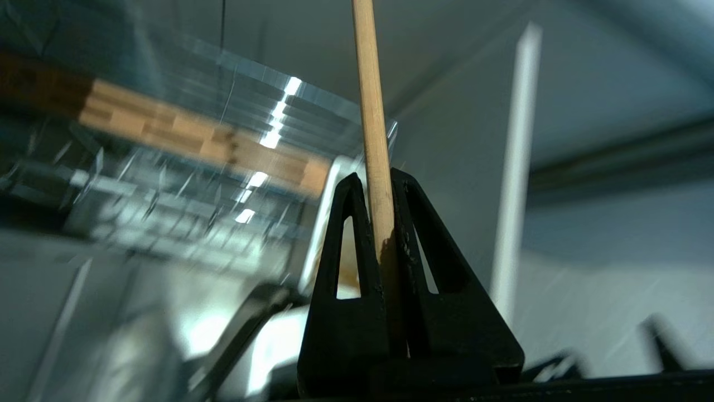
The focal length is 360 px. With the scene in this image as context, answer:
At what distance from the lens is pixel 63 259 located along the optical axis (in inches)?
16.34
